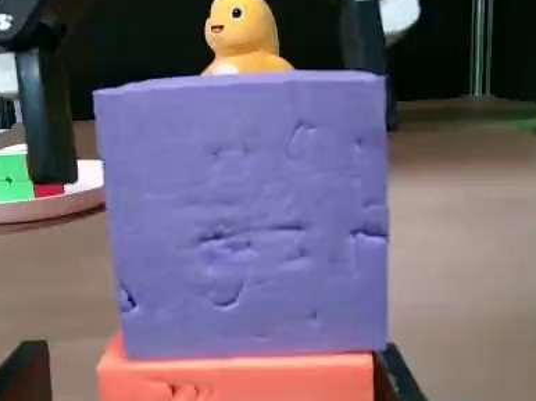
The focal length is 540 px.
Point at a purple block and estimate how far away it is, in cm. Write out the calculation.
Location: (246, 181)
Endpoints: (238, 77), (253, 354)
Size in pixels = sqrt((253 - 238)**2 + (354 - 77)**2) = 277 px
Physical size ~ 6.0 cm
Distance = focal length * physical size / size in pixels = 540 * 6.0 / 277 = 11.7 cm
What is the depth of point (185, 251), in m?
0.12
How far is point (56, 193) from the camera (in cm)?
50.1
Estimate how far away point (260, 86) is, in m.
0.11
